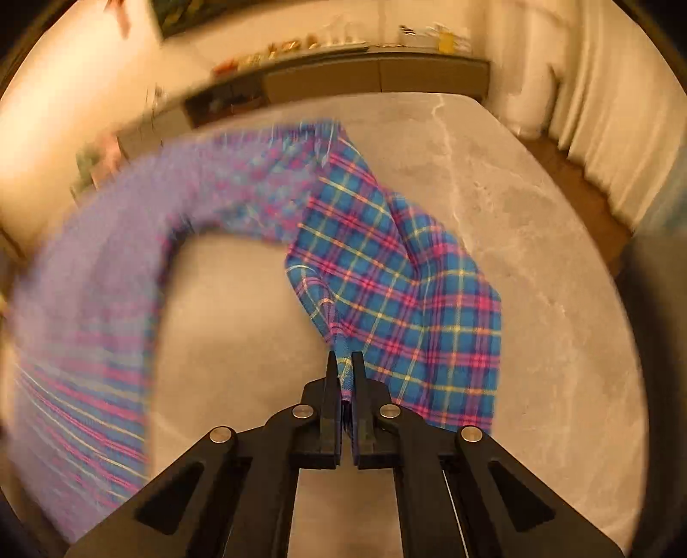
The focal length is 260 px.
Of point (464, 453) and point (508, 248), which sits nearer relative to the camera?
point (464, 453)

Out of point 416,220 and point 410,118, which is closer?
point 416,220

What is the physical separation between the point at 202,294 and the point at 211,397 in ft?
0.242

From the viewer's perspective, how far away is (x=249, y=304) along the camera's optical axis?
0.509 ft

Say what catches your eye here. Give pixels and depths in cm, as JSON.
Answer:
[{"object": "plaid shirt", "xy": [386, 274], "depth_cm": 15.2}, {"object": "grey marbled table", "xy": [536, 240], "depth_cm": 14.9}, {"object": "long low cabinet", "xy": [378, 77], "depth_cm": 110.9}, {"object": "sleeve", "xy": [411, 309], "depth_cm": 14.1}]

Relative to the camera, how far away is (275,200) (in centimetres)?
20.0

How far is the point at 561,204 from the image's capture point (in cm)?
16.4

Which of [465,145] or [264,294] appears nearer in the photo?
[264,294]

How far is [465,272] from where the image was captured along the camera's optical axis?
0.437ft

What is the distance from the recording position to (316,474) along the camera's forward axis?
4.15 inches

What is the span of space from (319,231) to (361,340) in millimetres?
74

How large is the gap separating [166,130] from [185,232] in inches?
67.90

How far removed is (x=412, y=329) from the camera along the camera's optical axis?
0.443ft

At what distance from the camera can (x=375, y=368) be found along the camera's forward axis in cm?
12.5

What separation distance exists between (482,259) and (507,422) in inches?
3.84

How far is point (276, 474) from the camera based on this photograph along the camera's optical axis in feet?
0.164

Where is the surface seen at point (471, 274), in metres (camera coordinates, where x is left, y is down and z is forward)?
(-0.069, -0.009, 0.132)

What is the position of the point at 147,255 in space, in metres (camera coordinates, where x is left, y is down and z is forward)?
(0.184, -0.033, 0.195)
